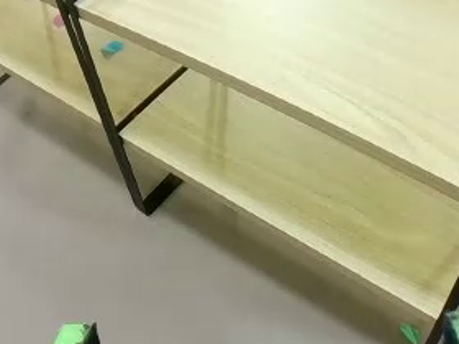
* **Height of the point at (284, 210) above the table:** 160 mm
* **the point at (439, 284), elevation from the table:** 160 mm
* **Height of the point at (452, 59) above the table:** 336 mm
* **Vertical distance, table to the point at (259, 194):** 159 mm
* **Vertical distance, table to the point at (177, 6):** 339 mm
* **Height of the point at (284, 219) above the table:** 160 mm
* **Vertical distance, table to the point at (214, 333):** 0 mm
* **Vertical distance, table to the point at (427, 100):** 335 mm
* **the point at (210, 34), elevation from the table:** 337 mm
